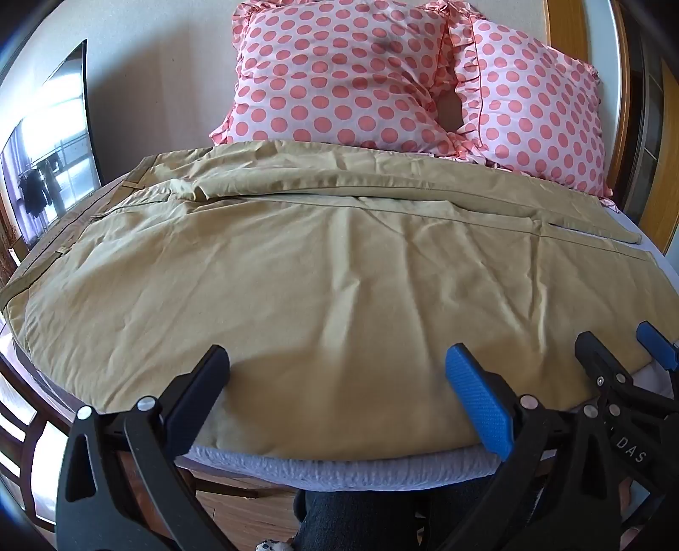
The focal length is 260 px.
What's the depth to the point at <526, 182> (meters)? 0.311 m, roughly.
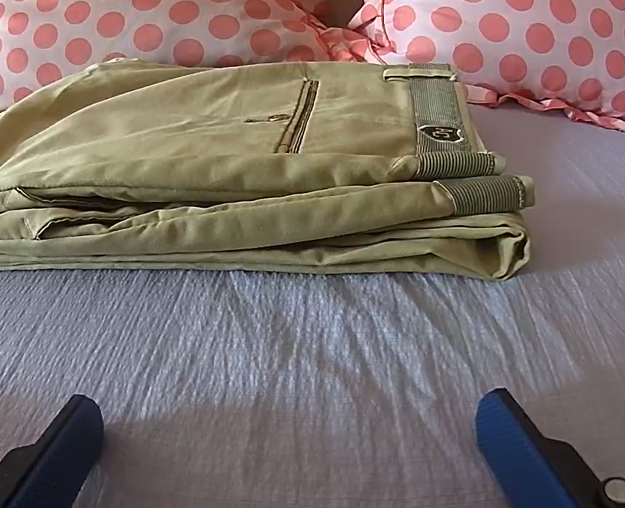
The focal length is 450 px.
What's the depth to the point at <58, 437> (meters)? 0.082 m, roughly.
